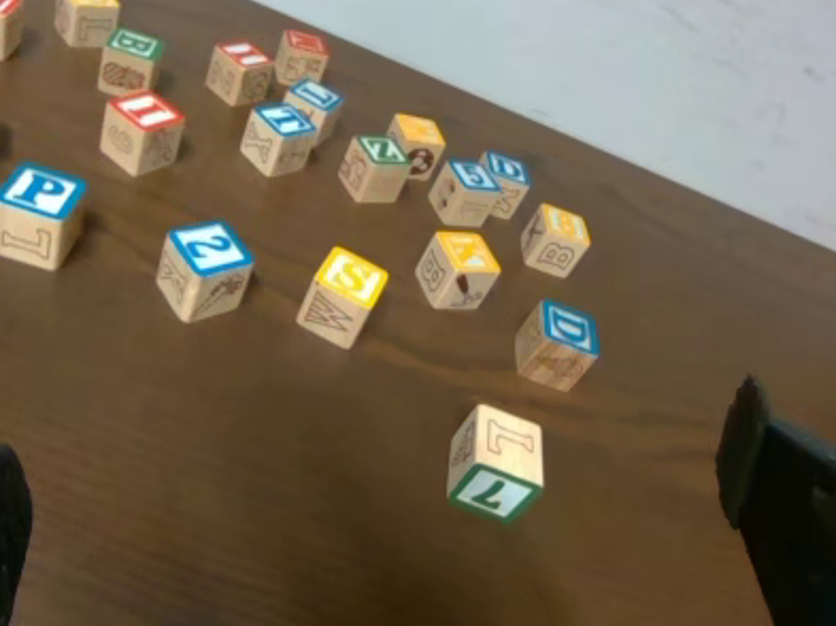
Compute the depth of the pale-sided cube at (207, 256) in camera coordinates. (Unit: cm)
30 cm
I'm aiming for the pale-sided cube at (207, 256): left or right from here?
left
Find: distance between gripper tips and the yellow-faced cube at (349, 282). (Unit: cm)
22 cm
